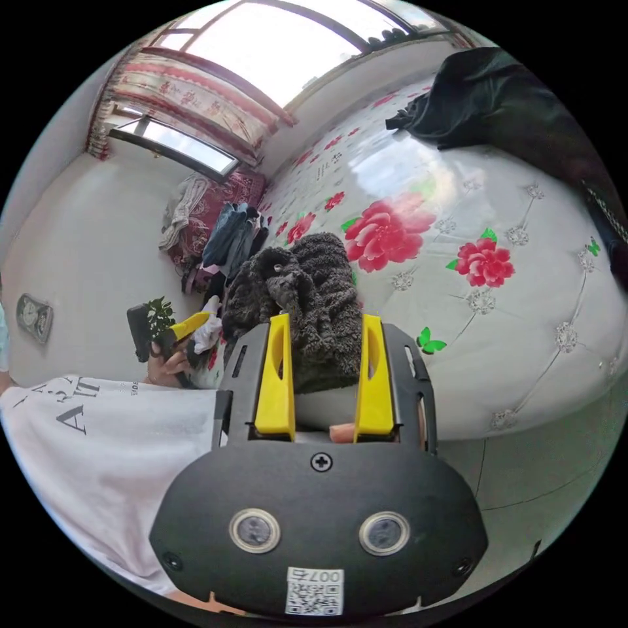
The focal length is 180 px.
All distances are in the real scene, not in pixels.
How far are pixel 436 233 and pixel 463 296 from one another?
0.137 meters

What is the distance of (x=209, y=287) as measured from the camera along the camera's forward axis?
1.389 m

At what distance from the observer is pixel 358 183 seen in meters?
0.515

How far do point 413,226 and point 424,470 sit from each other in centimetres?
39.4

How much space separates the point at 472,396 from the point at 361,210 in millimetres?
503

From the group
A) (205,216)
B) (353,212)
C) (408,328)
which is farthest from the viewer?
(205,216)

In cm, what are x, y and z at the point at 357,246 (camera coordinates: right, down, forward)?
(10.1, -18.0, 41.0)

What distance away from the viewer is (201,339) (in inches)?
39.30

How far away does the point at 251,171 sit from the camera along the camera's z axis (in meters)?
1.623

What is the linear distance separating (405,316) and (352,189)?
0.519m

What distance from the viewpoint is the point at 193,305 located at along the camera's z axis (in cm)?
157.7

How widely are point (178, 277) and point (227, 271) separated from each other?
0.983 m

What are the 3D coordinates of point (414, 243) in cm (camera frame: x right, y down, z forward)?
(18.4, -14.5, 29.5)

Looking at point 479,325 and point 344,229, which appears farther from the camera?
point 344,229

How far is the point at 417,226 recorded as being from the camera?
30.1cm

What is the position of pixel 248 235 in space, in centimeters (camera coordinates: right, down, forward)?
(-37.2, -48.8, 93.2)

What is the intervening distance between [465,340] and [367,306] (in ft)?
0.574

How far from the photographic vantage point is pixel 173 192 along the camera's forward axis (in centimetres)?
130.4

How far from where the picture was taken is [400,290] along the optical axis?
288 mm

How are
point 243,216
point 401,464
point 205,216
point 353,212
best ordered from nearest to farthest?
point 401,464 < point 353,212 < point 243,216 < point 205,216

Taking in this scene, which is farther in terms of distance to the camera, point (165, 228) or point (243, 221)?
point (165, 228)

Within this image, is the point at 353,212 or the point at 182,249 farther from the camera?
the point at 182,249

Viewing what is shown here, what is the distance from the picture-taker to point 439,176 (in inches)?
11.49
